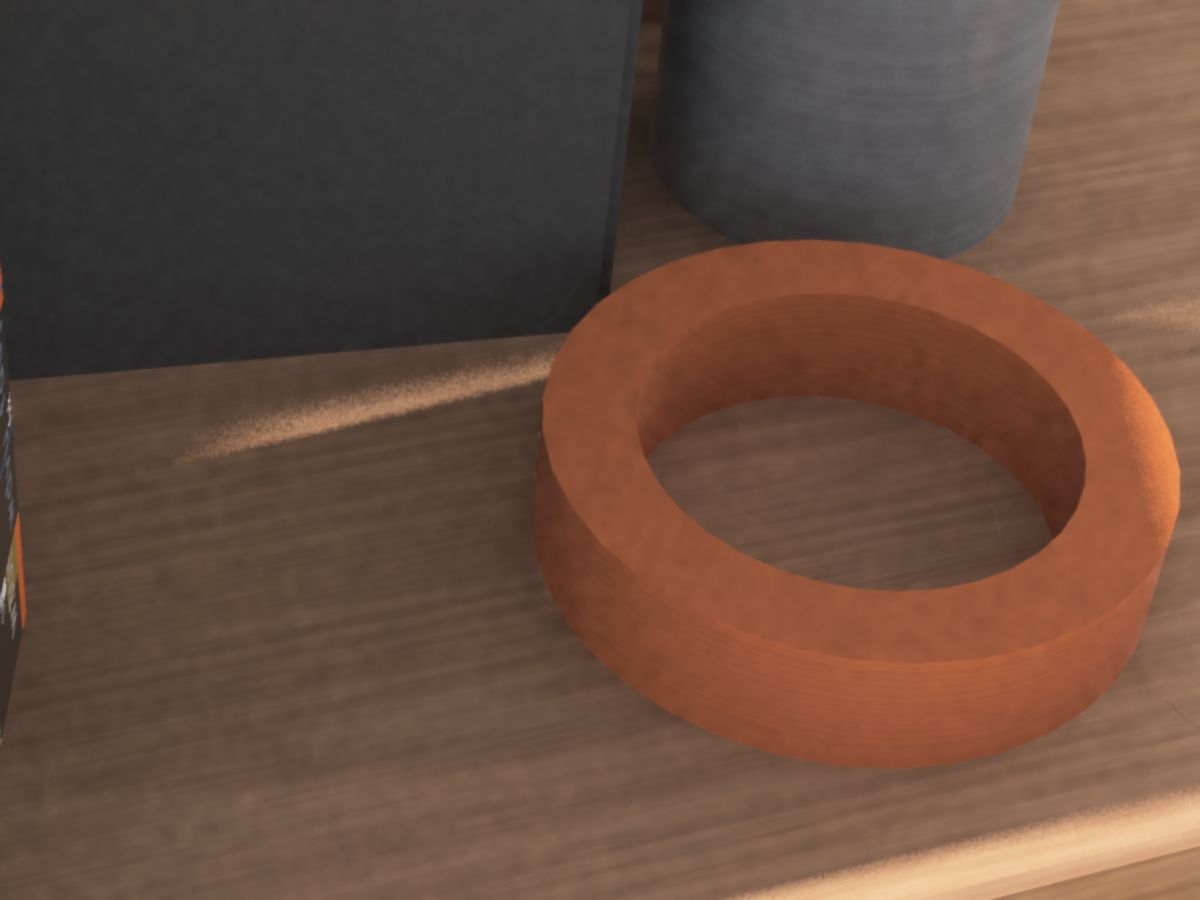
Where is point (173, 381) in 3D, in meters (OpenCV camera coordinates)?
(-0.077, -0.012, 0.486)

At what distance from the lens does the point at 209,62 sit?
17.64 inches

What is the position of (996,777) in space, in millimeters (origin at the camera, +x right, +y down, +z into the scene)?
(63, 52, 430)

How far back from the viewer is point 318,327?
49.1 centimetres

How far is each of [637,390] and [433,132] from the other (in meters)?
0.06

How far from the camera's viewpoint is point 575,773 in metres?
0.42

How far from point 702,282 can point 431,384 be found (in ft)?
0.17

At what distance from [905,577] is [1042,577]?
37 millimetres

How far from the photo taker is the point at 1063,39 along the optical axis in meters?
0.60

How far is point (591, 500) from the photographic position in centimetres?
43.6

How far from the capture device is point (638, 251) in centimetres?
52.7

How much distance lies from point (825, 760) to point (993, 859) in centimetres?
3.1

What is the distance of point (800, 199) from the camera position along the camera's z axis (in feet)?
1.70

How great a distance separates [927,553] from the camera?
1.538ft

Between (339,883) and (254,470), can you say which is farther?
(254,470)

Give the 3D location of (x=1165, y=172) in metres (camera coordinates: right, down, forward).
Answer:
(0.118, -0.058, 0.564)

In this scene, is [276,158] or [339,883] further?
[276,158]

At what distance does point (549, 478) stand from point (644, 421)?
0.03 meters

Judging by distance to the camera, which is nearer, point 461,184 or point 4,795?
point 4,795

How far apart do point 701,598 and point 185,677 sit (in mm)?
84

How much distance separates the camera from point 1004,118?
519 millimetres
